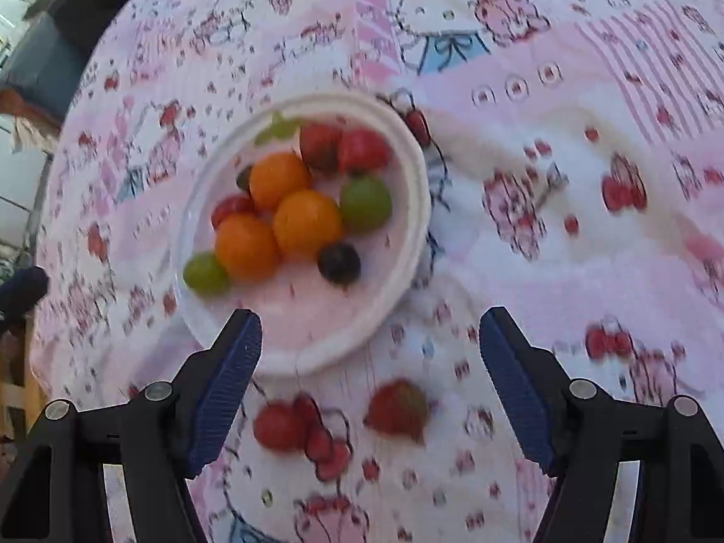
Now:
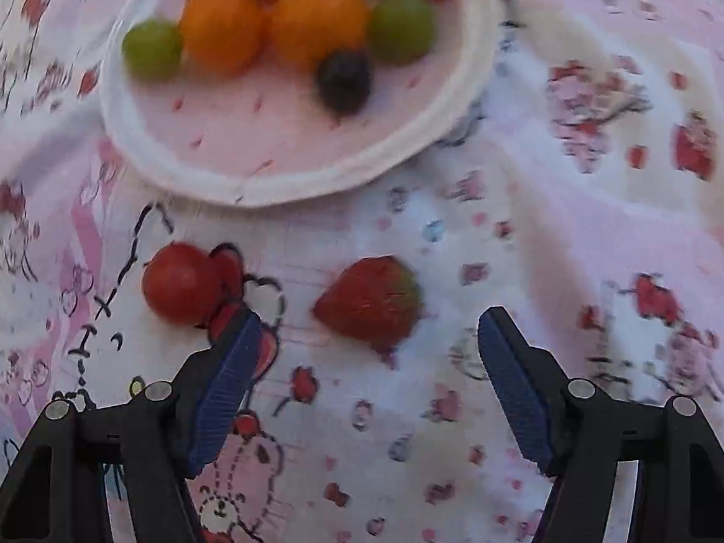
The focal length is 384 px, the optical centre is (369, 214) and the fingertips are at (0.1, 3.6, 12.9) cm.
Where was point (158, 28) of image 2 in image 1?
[205, 264]
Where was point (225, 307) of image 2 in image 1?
[312, 433]
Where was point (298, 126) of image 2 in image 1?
[321, 301]
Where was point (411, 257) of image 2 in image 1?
[417, 372]
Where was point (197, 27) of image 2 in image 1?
[231, 258]
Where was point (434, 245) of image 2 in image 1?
[430, 359]
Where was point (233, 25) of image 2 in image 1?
[254, 251]
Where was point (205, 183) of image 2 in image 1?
[273, 362]
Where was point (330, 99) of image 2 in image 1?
[335, 279]
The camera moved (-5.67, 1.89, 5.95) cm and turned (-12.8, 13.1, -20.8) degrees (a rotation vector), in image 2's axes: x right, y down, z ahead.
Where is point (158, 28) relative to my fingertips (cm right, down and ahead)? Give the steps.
Same point in image 1: (205, 264)
Lens distortion: too large to triangulate
Depth by eye ≈ 14.8 cm
Right of the camera ≈ -10.2 cm
Down from the camera ≈ -9.0 cm
Offset = (right, down, depth) - fingertips = (-10.2, -9.0, 14.8) - (0.1, 3.6, 12.9) = (-10.3, -12.6, 1.9) cm
Between the fingers? no
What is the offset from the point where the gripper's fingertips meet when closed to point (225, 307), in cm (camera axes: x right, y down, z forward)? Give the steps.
Same point in image 1: (312, 433)
Lens distortion: too large to triangulate
Depth by eye ≈ 13.8 cm
Right of the camera ≈ -5.6 cm
Down from the camera ≈ 3.6 cm
Offset = (right, down, depth) - fingertips = (-5.6, 3.6, 13.8) - (0.1, 3.6, 12.9) = (-5.7, 0.0, 0.9) cm
Between the fingers? no
